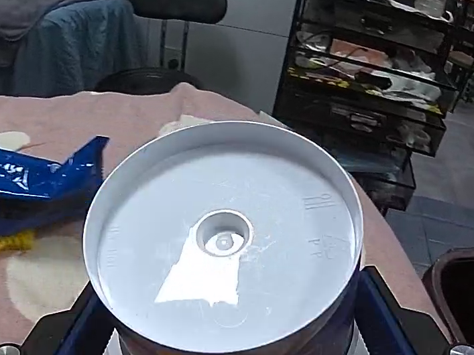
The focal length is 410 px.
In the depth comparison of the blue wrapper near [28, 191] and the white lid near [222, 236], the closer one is the white lid.
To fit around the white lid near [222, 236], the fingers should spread 7 centimetres.
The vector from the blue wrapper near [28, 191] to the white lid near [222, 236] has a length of 21 centimetres.
